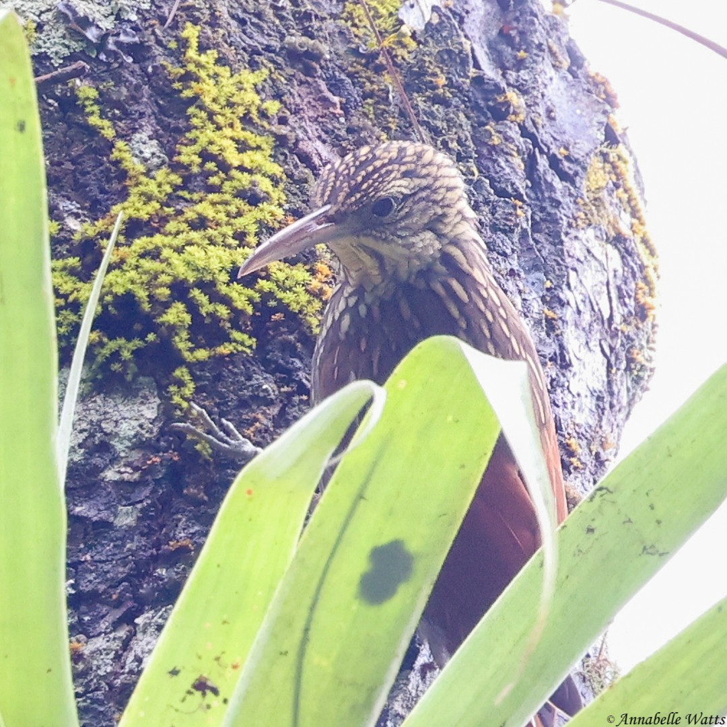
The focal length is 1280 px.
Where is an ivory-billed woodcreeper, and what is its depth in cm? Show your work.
Pixel: (405, 307)
Endpoints: (361, 151), (544, 717)
Size in pixels = sqrt((544 - 361)**2 + (717 - 151)**2) = 595 px
True size ~ 16.5 cm
Distance = focal length * true size / size in pixels = 1280 * 16.5 / 595 = 35.5 cm
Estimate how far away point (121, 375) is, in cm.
31.6
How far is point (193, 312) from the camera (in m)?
0.327
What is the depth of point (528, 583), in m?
0.225
